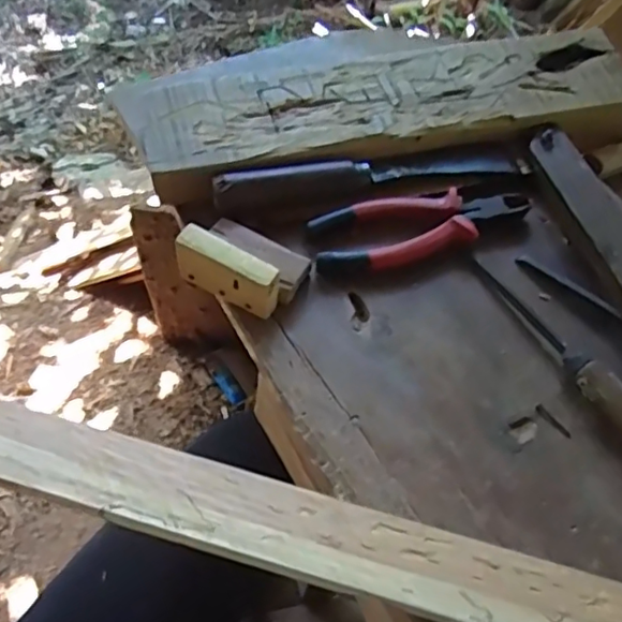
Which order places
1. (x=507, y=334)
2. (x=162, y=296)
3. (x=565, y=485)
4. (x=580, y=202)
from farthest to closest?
(x=162, y=296)
(x=580, y=202)
(x=507, y=334)
(x=565, y=485)

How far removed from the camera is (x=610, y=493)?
1.361ft

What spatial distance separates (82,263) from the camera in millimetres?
1660

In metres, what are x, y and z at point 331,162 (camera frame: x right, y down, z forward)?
(0.017, -0.122, 0.519)

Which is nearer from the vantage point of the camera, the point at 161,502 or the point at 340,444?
the point at 161,502

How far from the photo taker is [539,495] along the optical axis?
411mm

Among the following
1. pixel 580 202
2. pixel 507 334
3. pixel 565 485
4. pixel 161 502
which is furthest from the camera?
pixel 580 202

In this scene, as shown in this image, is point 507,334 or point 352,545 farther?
point 507,334

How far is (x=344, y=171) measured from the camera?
52.1 centimetres

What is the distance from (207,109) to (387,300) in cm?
22.4

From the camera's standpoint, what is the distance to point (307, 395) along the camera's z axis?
0.44 m

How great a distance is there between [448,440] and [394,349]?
7.8 cm

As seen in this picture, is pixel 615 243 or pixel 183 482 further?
pixel 615 243

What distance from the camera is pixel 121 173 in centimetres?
249.7

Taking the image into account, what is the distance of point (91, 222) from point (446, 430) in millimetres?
1629

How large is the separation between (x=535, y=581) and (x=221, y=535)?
0.18 meters

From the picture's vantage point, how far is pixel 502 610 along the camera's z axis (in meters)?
0.34

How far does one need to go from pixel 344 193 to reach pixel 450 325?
13.9 cm

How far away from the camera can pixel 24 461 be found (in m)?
0.37

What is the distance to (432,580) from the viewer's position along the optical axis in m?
0.35

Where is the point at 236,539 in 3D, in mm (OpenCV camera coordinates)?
(-41, 125, 345)

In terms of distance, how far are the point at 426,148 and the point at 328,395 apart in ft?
0.79

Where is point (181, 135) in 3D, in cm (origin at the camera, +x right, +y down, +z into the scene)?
(-10.6, -14.3, 51.6)
